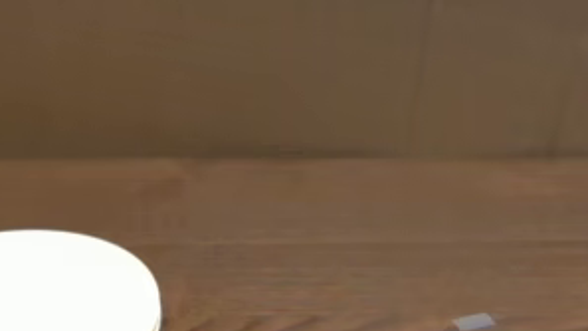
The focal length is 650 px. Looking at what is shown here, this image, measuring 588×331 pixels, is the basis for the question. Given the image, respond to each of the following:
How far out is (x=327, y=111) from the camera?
2.030 ft

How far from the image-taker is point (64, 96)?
0.61m

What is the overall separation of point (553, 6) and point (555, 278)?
259 mm

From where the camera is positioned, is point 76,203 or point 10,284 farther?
point 76,203

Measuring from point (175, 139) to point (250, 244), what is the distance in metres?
0.19

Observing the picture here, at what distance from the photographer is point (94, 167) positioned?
59.3 cm

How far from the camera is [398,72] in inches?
23.78

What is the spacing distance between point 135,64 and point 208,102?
74mm

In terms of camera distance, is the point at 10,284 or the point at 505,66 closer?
the point at 10,284

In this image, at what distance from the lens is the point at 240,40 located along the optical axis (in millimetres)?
586

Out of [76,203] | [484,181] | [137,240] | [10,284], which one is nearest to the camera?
[10,284]

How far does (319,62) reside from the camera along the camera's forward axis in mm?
597

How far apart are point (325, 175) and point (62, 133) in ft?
0.85

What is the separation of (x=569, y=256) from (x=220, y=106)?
32.6 centimetres

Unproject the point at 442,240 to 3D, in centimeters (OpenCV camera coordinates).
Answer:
(11.1, 5.7, 48.8)

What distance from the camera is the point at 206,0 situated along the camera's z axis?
1.868 feet

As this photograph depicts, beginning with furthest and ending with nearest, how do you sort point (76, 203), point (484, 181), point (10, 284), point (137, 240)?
point (484, 181) > point (76, 203) > point (137, 240) > point (10, 284)

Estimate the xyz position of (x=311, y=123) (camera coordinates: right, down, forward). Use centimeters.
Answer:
(1.6, -3.8, 62.3)

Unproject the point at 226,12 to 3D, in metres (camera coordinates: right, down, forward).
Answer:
(-0.060, -0.131, 0.575)

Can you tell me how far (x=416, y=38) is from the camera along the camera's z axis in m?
0.59

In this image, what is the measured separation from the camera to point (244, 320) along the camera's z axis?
390 mm

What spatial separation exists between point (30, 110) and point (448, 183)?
15.59 inches

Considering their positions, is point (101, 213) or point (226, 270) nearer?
point (226, 270)
